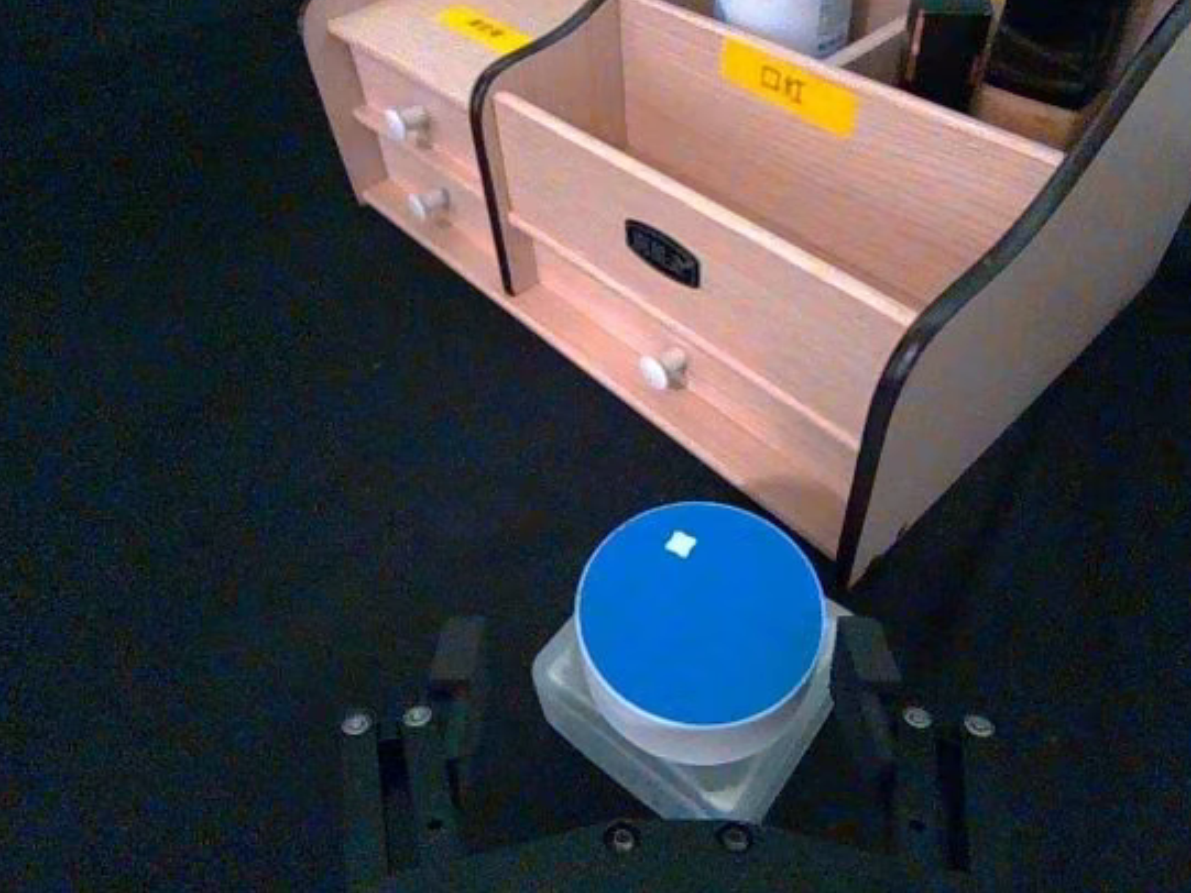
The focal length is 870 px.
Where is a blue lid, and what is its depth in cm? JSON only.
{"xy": [701, 610], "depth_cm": 18.4}
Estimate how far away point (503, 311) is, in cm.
34.2
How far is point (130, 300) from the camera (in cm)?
35.9
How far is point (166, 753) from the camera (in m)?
0.229
